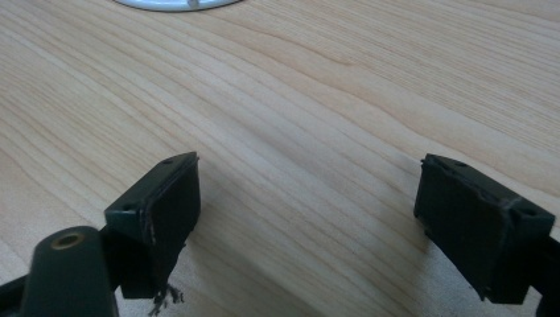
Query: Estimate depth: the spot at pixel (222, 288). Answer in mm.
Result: 97 mm
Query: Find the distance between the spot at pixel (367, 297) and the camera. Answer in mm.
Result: 94 mm
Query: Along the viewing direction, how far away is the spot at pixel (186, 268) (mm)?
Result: 99 mm
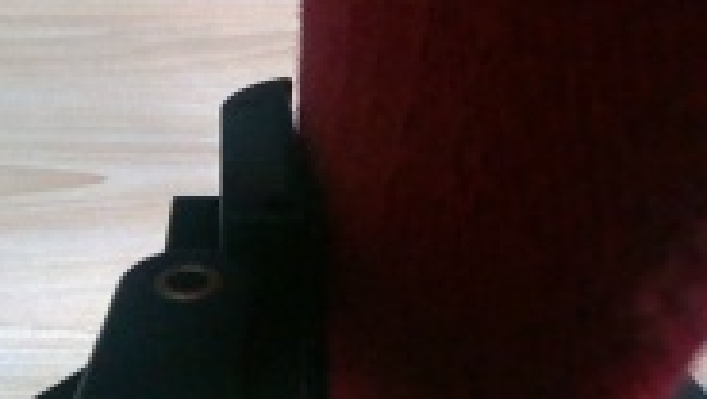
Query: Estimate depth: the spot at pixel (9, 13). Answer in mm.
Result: 323 mm
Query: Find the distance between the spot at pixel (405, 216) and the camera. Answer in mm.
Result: 70 mm
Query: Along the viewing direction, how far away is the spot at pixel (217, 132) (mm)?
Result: 325 mm
